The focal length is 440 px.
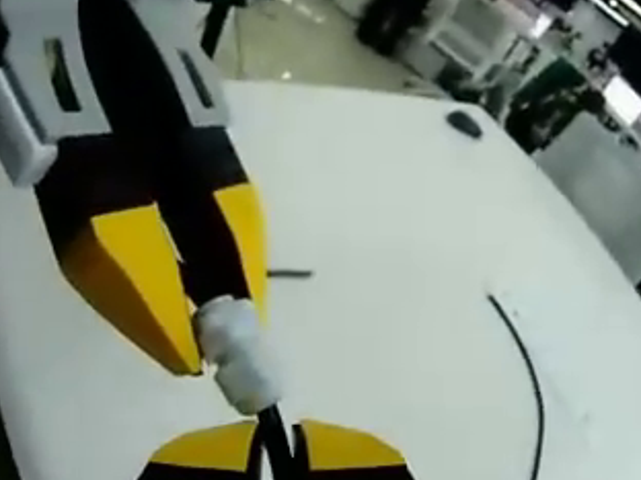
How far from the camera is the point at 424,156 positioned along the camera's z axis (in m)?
0.760

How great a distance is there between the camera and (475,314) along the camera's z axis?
53.5 cm

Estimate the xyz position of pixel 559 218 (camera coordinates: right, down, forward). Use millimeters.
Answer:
(562, -41, 907)

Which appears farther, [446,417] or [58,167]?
[446,417]

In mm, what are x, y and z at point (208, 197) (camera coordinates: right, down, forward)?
(-34, -13, 127)

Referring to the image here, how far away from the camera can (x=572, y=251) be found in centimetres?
82.3

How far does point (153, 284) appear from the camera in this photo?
0.342ft

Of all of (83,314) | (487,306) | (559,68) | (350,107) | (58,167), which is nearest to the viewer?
(58,167)

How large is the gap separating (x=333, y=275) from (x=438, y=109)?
66.2 centimetres

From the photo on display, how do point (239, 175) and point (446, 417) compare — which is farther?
point (446, 417)

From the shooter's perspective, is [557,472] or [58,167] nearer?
[58,167]

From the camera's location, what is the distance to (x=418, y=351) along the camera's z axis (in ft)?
1.476

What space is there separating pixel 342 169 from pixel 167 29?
48.5cm

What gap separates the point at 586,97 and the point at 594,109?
0.107 metres

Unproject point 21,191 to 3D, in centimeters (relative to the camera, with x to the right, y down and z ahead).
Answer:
(-28.4, -4.3, 34.3)

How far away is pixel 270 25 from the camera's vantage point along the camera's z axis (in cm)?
289.4

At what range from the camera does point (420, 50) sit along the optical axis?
3.274m

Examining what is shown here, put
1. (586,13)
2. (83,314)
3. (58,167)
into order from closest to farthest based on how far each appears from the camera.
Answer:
(58,167) < (83,314) < (586,13)

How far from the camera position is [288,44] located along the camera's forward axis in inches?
110.11

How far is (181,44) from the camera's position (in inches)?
5.35

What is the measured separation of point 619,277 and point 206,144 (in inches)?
42.96

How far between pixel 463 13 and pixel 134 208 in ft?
10.076

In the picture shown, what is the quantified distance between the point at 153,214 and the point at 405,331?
0.393 metres
